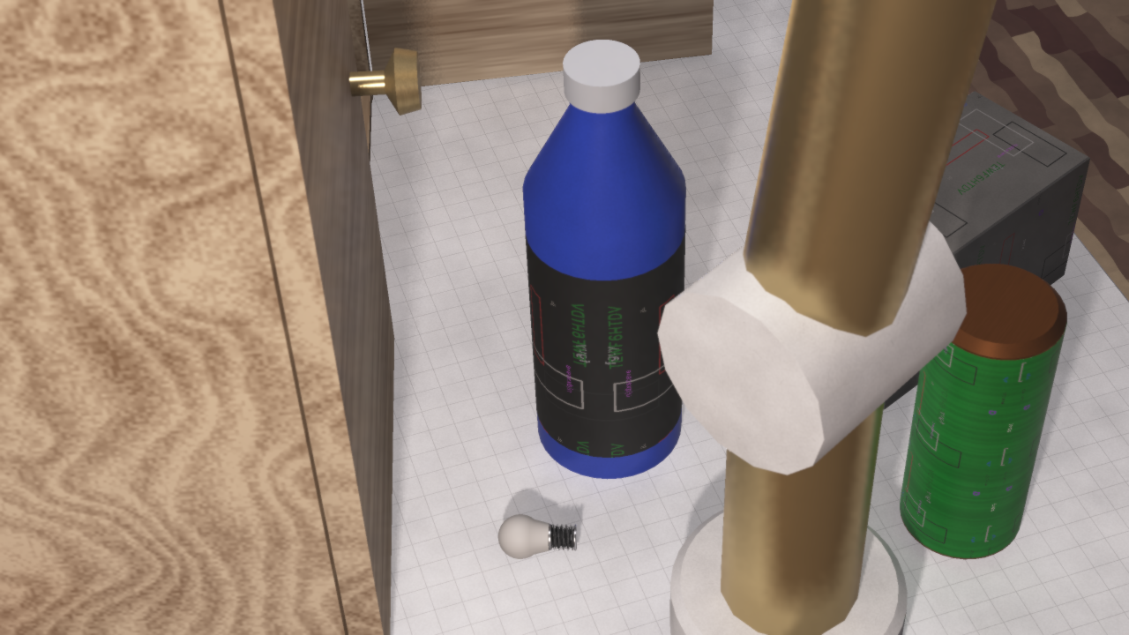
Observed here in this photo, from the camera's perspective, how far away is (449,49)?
102.6 centimetres

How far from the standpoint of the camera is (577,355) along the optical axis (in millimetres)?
782

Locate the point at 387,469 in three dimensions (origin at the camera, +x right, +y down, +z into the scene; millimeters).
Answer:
(-79, 68, 813)

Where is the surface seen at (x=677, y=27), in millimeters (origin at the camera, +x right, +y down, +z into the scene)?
(64, -164, 1037)

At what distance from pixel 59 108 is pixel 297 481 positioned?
183mm

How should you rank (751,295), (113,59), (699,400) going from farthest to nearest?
(699,400) → (751,295) → (113,59)

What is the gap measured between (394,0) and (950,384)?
0.42m

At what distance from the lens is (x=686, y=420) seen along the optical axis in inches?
33.84

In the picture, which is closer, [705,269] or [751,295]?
[751,295]

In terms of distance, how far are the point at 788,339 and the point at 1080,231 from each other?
1804mm

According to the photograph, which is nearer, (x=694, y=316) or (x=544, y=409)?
(x=694, y=316)

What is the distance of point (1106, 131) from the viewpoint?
243.4cm

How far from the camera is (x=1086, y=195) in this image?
2.35 m

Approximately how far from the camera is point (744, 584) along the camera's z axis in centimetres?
71.8

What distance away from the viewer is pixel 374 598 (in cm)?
72.7

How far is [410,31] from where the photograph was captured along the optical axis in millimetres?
1013

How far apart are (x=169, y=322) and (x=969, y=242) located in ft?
1.26

